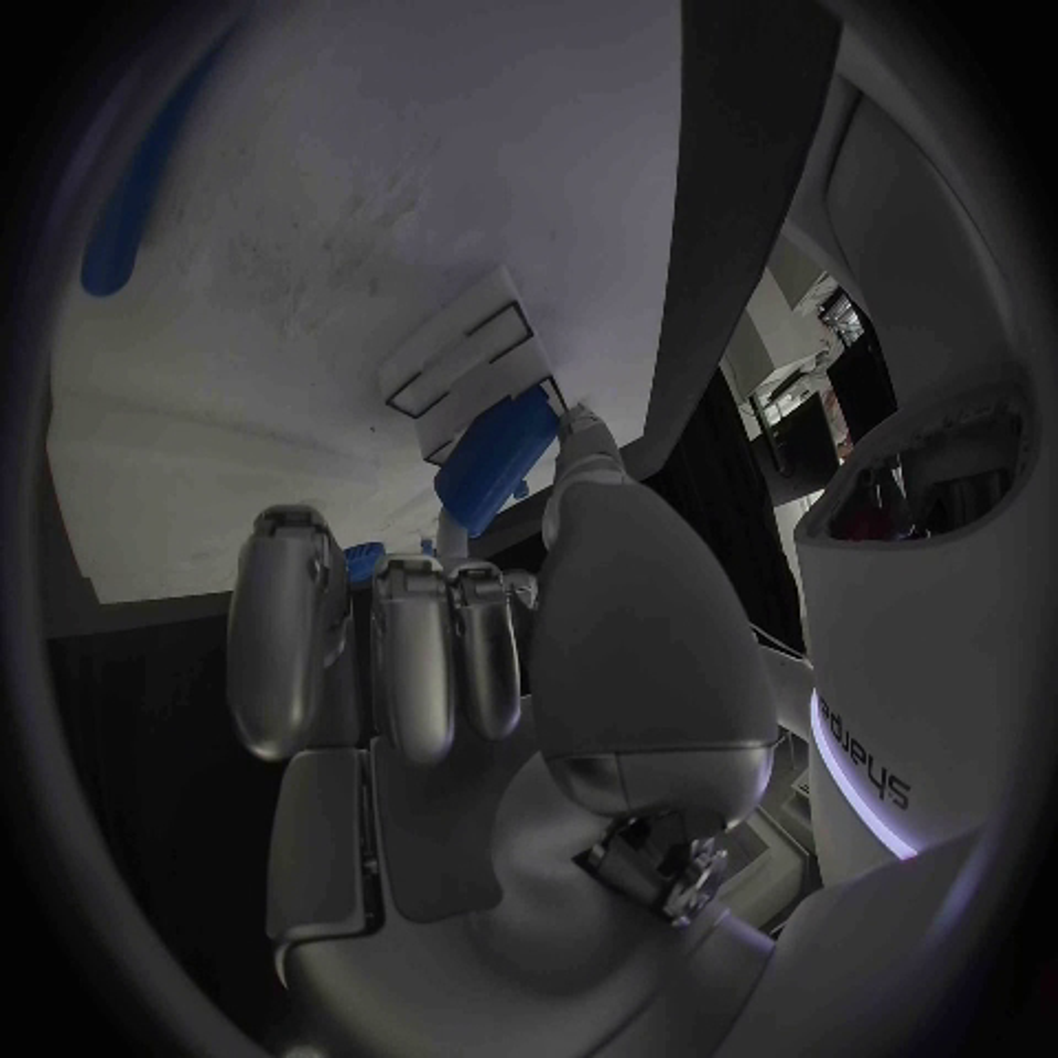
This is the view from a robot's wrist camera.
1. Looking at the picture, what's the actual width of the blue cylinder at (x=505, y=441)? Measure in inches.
around 1.1 in
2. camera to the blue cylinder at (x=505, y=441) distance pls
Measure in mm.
around 120 mm
